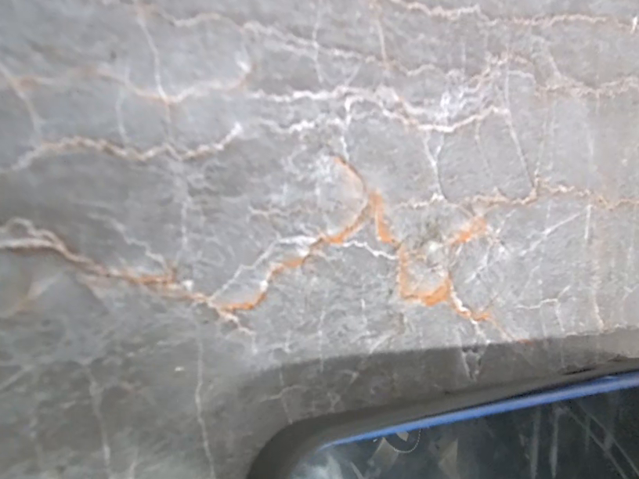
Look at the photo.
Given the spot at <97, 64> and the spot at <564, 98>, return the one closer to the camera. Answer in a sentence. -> Checking the spot at <97, 64> against the spot at <564, 98>, the one with less depth is the spot at <97, 64>.
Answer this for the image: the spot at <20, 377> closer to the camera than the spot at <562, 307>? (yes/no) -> Yes
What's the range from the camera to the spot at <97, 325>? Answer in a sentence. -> In this image, the depth of the spot at <97, 325> is roughly 8 centimeters.
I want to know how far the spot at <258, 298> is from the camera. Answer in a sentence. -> The spot at <258, 298> lies at roughly 9 centimeters from the camera.
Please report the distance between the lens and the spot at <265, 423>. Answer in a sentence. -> From where the picture was taken, the spot at <265, 423> is about 9 centimeters away.
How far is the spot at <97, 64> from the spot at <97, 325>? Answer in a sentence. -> distance from the spot at <97, 64> to the spot at <97, 325> is roughly 4 centimeters
